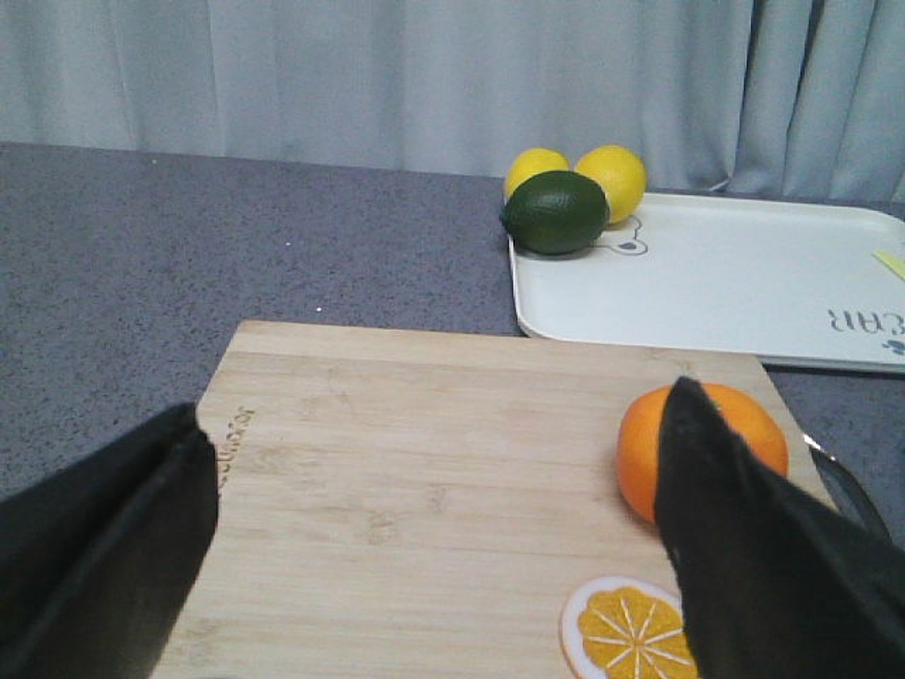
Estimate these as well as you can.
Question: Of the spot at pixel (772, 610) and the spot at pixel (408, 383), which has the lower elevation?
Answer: the spot at pixel (408, 383)

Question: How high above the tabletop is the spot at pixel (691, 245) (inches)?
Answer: approx. 0.0 inches

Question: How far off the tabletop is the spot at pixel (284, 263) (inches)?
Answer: approx. 0.0 inches

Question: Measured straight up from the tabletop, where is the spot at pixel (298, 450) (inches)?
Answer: approx. 0.7 inches

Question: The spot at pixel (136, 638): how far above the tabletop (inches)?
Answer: approx. 7.4 inches

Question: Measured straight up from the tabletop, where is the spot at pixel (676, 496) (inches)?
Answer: approx. 7.5 inches

